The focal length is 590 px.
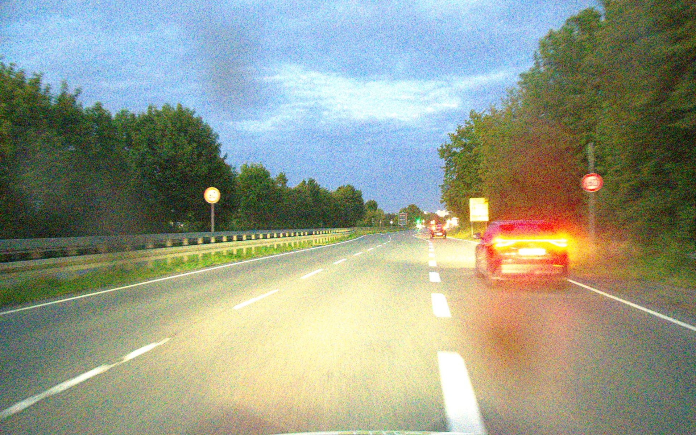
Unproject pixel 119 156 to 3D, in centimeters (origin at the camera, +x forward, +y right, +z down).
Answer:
(4602, -1840, -431)

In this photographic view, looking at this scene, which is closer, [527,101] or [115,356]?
[115,356]

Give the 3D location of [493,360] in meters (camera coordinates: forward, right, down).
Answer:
(6.66, 1.59, 1.59)

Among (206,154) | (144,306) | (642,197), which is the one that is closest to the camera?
(144,306)

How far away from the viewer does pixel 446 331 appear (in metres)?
8.31

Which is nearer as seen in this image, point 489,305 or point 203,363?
point 203,363

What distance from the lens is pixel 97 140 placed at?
4458 cm

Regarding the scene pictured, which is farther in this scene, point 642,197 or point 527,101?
point 527,101

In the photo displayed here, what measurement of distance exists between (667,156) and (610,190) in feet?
16.3

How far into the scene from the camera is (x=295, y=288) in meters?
13.7

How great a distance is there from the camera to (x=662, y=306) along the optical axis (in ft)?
35.3

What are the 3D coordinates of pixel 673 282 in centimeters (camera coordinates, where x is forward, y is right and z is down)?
(1486, 812, 165)

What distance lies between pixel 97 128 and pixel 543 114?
111 ft

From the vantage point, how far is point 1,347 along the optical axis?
7177mm

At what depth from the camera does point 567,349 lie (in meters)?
7.13

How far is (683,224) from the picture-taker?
19746mm

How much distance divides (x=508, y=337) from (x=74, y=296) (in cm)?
890

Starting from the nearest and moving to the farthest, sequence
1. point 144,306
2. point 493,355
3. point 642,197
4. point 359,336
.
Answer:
point 493,355, point 359,336, point 144,306, point 642,197

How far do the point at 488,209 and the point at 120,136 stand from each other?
44160 millimetres

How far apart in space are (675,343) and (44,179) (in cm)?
4120

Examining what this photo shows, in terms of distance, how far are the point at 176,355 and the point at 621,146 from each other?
21003mm

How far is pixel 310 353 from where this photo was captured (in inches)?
268

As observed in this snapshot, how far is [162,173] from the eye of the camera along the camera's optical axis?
58486 mm
